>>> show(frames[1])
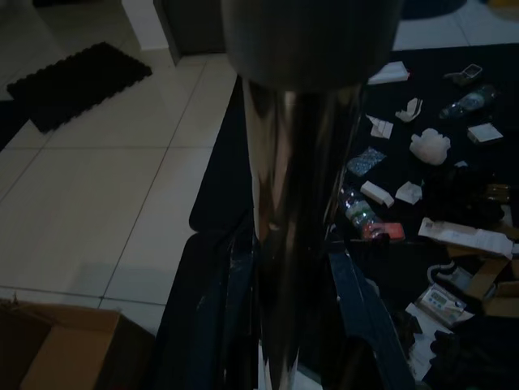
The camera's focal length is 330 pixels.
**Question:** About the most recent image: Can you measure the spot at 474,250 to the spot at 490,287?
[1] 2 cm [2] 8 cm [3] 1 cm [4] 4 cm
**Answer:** 2

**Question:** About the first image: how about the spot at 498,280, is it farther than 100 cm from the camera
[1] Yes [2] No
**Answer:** 2

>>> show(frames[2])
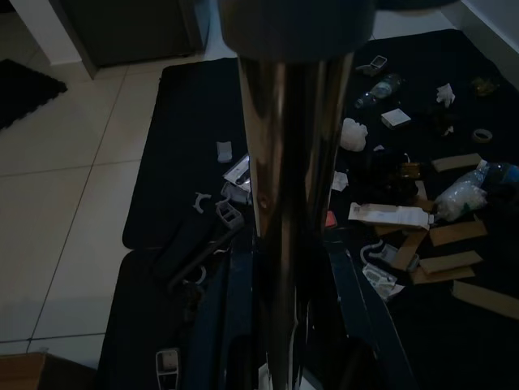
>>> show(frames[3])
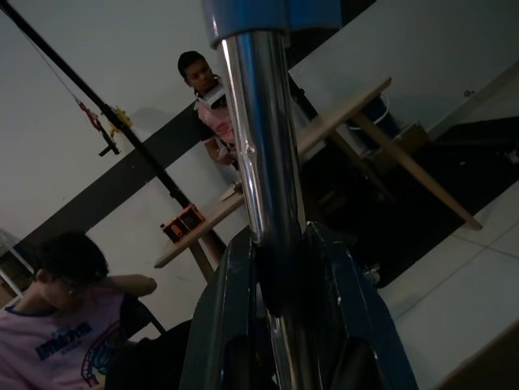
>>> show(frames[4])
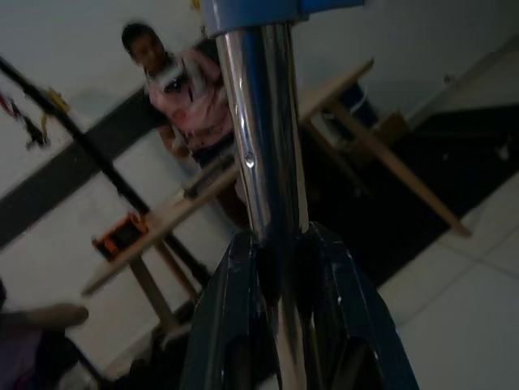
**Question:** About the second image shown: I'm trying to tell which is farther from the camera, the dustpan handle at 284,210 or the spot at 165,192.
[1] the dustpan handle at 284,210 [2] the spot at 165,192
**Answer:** 2

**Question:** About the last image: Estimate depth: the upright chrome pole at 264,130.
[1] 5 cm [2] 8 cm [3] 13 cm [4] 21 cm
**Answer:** 2

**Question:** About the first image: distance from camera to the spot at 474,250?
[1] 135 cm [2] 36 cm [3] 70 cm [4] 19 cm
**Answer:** 3

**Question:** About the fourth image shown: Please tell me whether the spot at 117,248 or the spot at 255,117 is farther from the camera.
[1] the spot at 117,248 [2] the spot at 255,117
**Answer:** 1

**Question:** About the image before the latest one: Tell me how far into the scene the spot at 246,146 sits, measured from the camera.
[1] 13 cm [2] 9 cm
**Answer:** 2

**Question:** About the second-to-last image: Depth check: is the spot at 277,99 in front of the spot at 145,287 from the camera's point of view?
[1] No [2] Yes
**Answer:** 2

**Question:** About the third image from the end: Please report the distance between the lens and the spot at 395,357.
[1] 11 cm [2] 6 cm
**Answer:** 2

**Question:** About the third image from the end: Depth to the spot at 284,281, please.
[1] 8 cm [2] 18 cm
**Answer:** 1

